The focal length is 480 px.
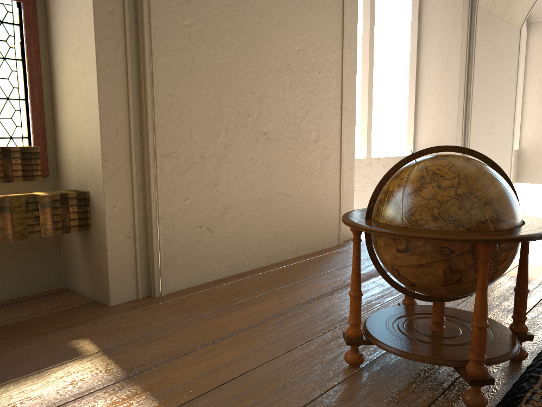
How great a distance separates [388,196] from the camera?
293cm

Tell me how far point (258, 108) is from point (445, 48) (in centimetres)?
620

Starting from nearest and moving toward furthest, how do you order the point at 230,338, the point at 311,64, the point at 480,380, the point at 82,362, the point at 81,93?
the point at 480,380 < the point at 82,362 < the point at 230,338 < the point at 81,93 < the point at 311,64

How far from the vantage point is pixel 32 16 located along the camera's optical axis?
448cm

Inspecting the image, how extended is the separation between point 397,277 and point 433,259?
35 centimetres

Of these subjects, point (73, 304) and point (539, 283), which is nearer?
point (73, 304)

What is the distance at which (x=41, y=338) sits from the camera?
364 cm

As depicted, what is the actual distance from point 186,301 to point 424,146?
7541mm

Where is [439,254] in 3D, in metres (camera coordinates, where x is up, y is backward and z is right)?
(-0.28, -2.68, 0.94)

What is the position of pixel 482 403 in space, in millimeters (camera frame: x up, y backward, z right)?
(-1083, -2586, 1147)

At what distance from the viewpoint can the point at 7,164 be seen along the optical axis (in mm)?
3851

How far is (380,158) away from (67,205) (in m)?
6.66

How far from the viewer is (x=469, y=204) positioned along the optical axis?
2.65 metres

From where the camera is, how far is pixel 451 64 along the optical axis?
986 centimetres

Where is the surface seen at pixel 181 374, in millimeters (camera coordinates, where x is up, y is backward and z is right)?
(-1094, -3057, -571)

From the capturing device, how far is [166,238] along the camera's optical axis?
15.2 ft

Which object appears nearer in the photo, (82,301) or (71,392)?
(71,392)

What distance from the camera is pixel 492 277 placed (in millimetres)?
2783

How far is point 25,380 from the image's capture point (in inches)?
118

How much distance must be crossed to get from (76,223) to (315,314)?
89.5 inches

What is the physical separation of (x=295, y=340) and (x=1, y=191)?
3.02 m

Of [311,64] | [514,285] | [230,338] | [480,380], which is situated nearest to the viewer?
[480,380]

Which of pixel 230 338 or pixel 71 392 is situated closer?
pixel 71 392
